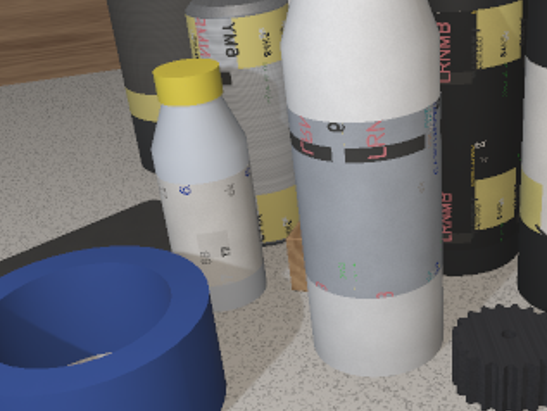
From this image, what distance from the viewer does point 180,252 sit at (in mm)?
392

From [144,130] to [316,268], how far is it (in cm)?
26.6

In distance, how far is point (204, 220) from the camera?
0.377m

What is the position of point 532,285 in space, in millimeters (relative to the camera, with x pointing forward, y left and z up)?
(366, -122, -38)

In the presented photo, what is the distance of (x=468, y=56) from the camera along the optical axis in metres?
0.353

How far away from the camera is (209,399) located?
1.043 ft

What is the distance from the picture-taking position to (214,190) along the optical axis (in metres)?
0.371

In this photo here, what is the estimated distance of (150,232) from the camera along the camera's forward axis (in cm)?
47.0

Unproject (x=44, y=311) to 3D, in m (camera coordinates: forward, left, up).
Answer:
(0.357, 0.101, -0.047)

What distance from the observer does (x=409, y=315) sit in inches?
12.81

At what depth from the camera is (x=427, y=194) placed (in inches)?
12.14
